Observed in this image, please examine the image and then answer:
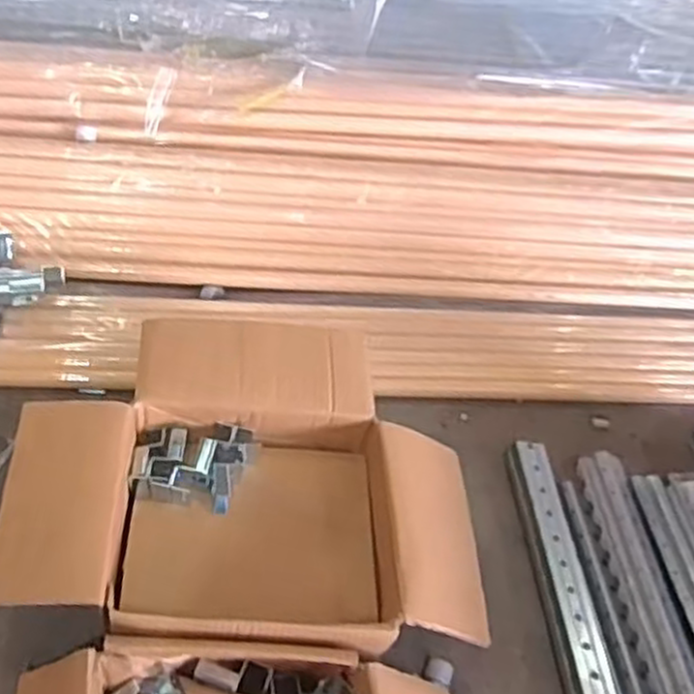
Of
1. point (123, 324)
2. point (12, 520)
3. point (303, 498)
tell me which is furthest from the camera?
point (123, 324)

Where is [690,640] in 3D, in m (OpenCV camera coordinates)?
(0.382, 0.341, 0.928)

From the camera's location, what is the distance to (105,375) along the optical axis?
3.573ft

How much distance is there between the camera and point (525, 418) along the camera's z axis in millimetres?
1194

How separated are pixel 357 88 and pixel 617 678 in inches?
37.47

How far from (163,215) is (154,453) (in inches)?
18.27

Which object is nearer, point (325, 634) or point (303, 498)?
point (325, 634)

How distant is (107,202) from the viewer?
121.2cm

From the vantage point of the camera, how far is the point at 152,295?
1.159 metres

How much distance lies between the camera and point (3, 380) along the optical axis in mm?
1022

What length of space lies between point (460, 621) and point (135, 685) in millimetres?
358

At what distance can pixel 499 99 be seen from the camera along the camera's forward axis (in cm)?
142.0

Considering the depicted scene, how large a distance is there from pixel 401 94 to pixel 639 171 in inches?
16.81

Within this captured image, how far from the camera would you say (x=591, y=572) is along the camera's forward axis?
0.992m

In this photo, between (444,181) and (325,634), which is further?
(444,181)

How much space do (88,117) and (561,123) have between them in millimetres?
790

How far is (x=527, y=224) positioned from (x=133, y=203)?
25.07 inches

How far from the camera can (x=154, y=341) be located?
37.26 inches

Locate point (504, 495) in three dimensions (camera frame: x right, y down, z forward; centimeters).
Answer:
(20.3, 20.6, 107.5)

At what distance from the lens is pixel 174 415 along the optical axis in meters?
0.930

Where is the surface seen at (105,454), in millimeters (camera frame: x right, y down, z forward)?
(-274, 122, 824)

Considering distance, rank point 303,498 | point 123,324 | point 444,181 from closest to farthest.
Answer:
point 303,498 < point 123,324 < point 444,181

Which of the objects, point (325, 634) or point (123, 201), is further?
point (123, 201)
